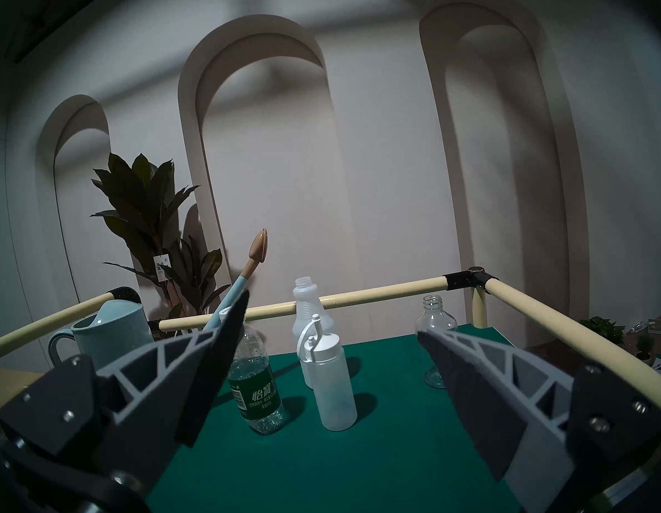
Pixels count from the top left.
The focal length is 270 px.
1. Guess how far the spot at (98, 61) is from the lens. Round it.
128cm.
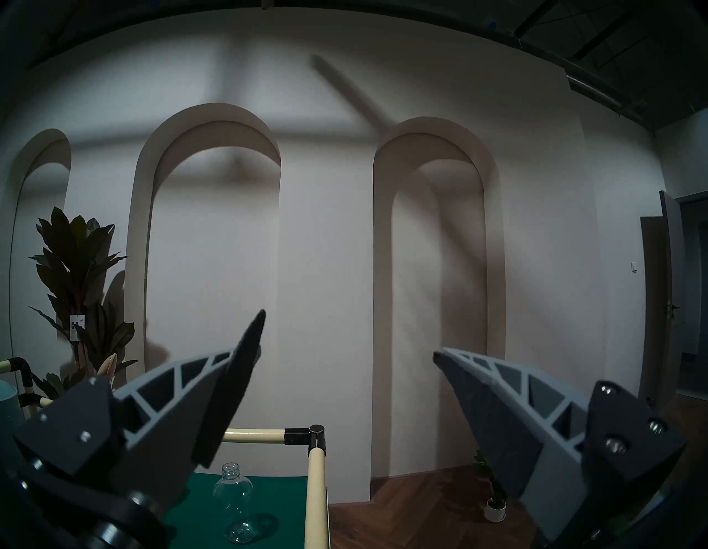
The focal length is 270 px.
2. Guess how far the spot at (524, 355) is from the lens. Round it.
151cm.
